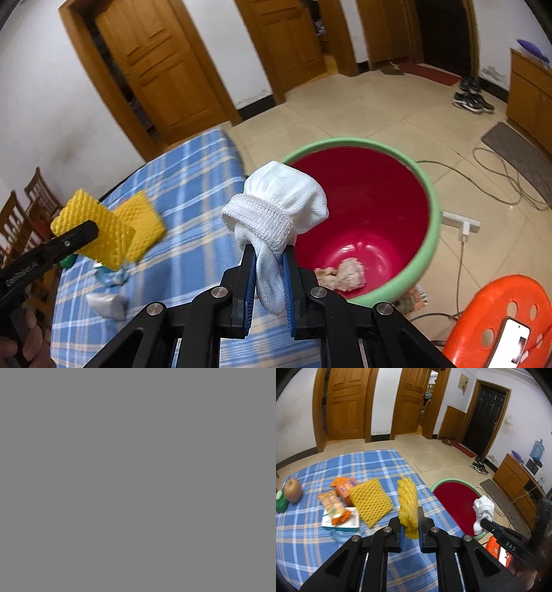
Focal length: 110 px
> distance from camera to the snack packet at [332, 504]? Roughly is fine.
The snack packet at [332, 504] sits about 16 centimetres away.
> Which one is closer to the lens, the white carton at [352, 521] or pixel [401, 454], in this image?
The white carton at [352, 521].
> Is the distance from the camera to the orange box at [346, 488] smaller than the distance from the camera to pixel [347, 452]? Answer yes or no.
yes
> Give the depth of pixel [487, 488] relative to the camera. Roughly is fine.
I'd say 132 centimetres.
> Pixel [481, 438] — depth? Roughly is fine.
206 centimetres.
